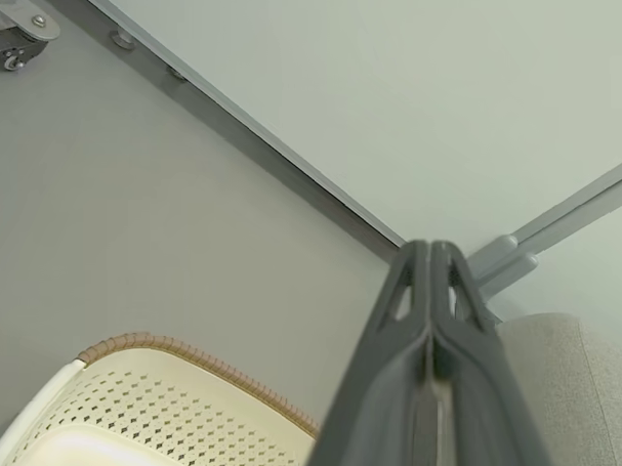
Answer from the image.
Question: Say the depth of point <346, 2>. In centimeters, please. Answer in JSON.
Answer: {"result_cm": 67.4}

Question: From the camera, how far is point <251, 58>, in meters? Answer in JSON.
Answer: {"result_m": 0.757}

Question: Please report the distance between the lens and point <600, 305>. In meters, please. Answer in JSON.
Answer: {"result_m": 0.924}

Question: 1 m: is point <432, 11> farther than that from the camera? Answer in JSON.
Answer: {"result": false}

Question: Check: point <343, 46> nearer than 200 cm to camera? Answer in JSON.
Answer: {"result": true}

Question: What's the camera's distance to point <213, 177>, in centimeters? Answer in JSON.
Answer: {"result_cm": 81.2}

